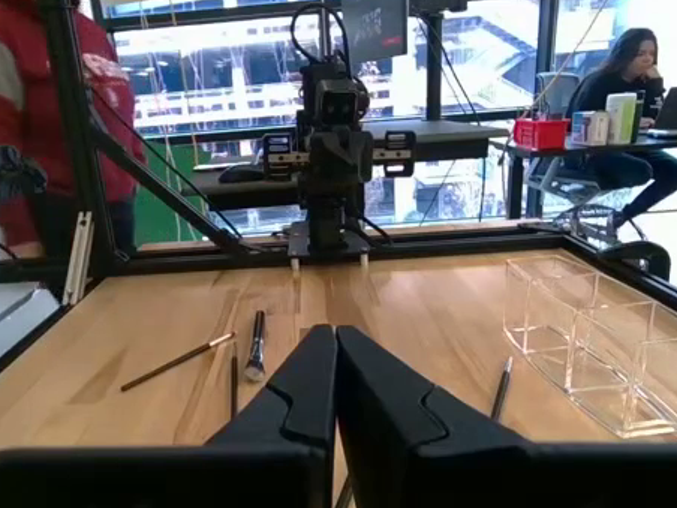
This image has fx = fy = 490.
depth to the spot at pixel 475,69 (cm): 357.6
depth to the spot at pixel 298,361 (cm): 8.3
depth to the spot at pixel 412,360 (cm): 48.0
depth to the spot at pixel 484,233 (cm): 82.7
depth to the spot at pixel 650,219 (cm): 368.8
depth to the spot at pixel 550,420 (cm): 39.0
